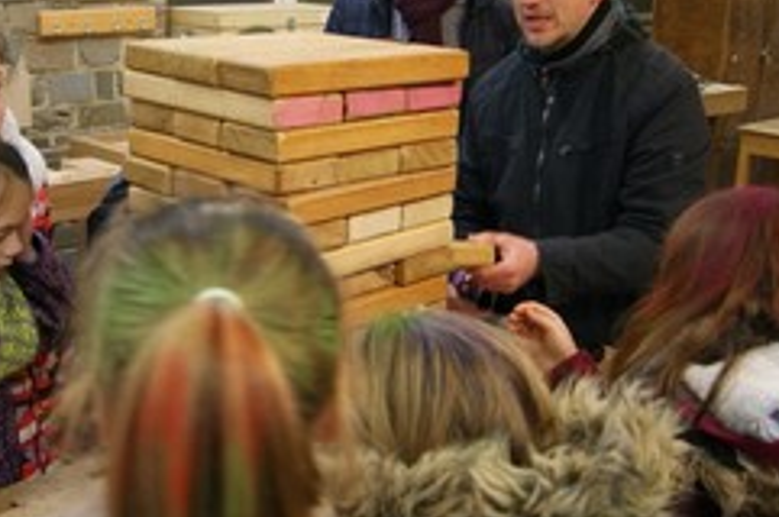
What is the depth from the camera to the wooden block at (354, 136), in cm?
147.4
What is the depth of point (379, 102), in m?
1.518
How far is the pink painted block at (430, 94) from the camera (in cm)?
160.2
